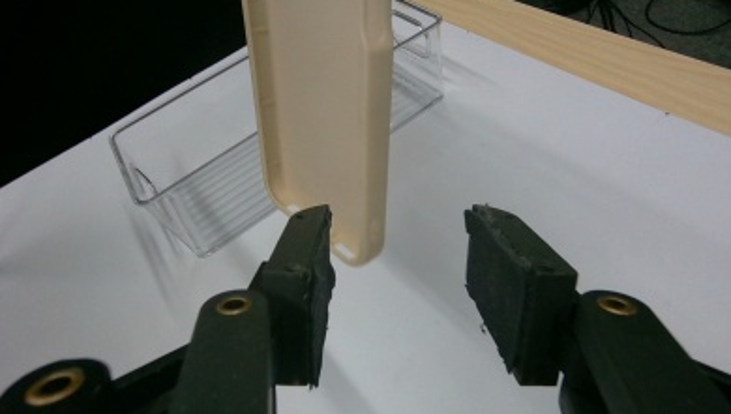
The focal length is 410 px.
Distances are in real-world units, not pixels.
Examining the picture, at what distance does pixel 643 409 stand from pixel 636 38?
62.52 inches

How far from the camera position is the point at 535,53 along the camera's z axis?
0.41m

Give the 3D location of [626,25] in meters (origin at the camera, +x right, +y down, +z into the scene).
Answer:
(0.852, -0.592, 1.327)

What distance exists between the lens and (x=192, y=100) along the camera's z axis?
17.61 inches

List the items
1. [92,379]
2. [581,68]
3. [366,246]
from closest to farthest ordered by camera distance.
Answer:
[92,379], [366,246], [581,68]

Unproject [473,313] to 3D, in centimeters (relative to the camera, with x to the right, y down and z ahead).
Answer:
(6.5, 6.4, 24.4)

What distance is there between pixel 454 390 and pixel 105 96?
644mm

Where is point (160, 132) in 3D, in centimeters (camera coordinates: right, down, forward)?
(-21.4, -7.8, 42.4)

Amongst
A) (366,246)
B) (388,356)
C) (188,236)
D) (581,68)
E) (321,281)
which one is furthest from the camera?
(581,68)

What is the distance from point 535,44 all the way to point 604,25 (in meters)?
1.20

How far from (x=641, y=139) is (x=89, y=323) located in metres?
0.43

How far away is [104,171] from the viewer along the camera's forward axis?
40.5 cm

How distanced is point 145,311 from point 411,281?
0.20 meters

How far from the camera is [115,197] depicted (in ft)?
1.24

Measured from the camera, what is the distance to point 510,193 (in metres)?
0.29

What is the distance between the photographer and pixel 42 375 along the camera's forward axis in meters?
0.06

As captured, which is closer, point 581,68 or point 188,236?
point 188,236

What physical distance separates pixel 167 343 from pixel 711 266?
340 mm

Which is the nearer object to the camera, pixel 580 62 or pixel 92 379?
pixel 92 379

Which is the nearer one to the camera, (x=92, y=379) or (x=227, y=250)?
(x=92, y=379)

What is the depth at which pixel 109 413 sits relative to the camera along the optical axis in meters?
0.06

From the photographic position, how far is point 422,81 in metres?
0.38

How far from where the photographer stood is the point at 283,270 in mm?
78
